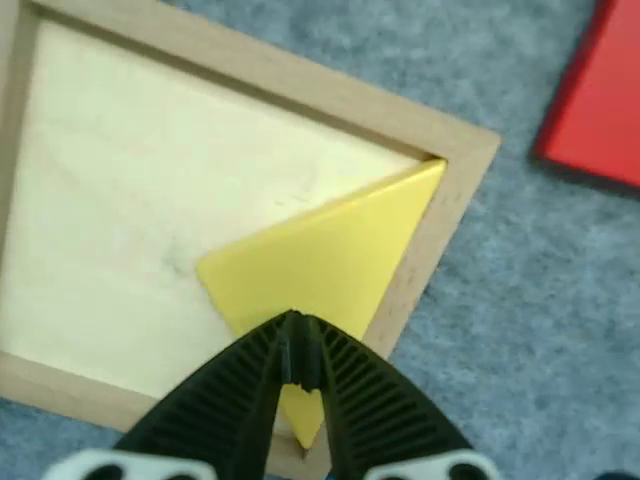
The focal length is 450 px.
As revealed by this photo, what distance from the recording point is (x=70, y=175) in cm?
11.5

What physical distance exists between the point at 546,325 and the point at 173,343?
108 millimetres

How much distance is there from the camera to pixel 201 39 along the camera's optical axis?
3.94 inches

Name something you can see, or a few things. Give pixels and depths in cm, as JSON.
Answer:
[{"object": "tray", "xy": [300, 85], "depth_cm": 10.2}, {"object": "yellow triangle", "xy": [321, 251], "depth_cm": 11.4}]

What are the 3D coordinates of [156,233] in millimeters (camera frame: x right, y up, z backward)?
(-47, 2, -121)

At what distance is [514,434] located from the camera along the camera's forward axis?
0.142 m

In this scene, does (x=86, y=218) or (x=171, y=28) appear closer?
(x=171, y=28)

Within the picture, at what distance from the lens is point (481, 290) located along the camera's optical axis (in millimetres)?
126

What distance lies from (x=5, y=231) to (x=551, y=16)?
0.147m

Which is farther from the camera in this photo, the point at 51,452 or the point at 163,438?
the point at 51,452

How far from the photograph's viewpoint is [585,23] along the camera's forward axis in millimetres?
103

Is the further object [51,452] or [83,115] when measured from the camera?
[51,452]

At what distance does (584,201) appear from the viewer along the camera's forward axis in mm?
117

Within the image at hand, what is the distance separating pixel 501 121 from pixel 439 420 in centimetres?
7.1

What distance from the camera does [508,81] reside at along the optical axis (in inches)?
4.24

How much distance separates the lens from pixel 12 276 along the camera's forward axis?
0.416 feet

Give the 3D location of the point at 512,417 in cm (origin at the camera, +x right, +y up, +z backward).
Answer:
(5.6, -5.5, -14.0)

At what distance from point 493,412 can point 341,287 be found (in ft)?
0.218
